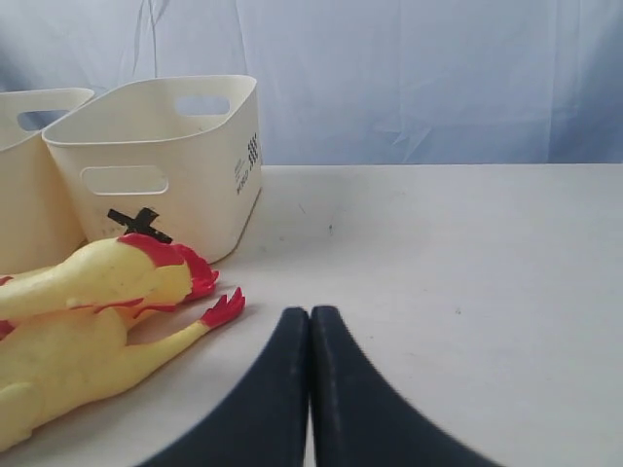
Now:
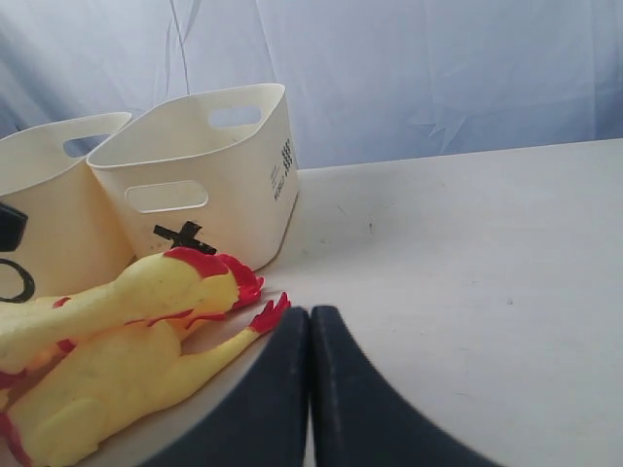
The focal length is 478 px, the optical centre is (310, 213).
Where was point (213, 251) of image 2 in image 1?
[169, 240]
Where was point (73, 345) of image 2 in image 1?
[12, 327]
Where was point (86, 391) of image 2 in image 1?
[22, 376]
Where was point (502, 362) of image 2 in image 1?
[447, 369]
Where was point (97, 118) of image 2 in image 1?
[57, 92]
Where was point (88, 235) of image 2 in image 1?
[36, 214]
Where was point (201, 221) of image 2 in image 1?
[158, 208]
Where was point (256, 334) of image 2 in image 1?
[206, 327]
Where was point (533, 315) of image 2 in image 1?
[479, 326]
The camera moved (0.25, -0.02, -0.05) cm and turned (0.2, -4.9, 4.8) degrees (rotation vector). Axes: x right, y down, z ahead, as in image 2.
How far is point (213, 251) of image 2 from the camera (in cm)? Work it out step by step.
In image 1: (169, 240)
Lens distortion: small
With the camera's turn undone = (169, 240) rotated by (-0.2, 4.9, -4.8) degrees = (215, 251)
Parallax in x = 215 - 213 = 2 px, too small to triangulate
Estimated depth ~ 47.5 cm
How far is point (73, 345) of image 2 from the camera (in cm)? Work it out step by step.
In image 1: (12, 327)
Lens distortion: small
With the camera's turn undone = (12, 327) rotated by (-0.2, 4.9, -4.8) degrees = (76, 345)
Parallax in x = 76 - 73 = 3 px, too small to triangulate
Estimated depth ~ 32.7 cm
